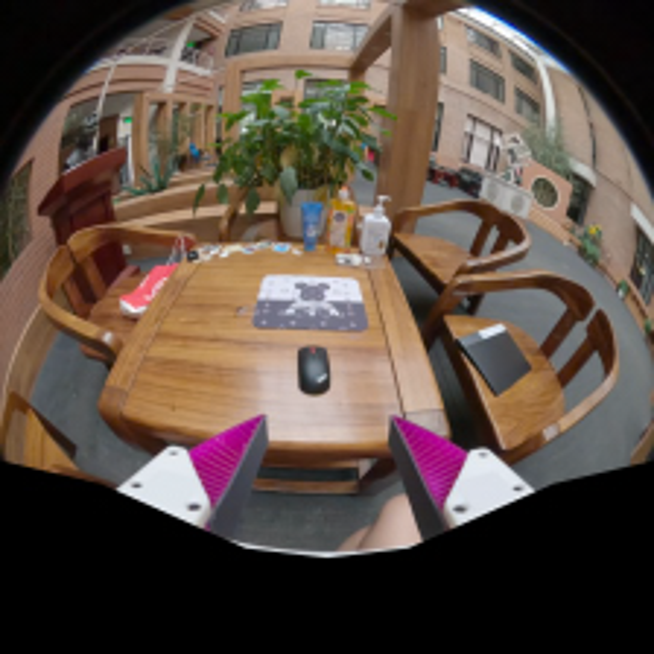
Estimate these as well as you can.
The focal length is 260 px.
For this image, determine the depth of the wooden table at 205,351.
approximately 47.3 cm
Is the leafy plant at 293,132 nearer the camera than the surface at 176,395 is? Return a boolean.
false
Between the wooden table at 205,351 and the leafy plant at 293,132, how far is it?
approximately 97.7 cm
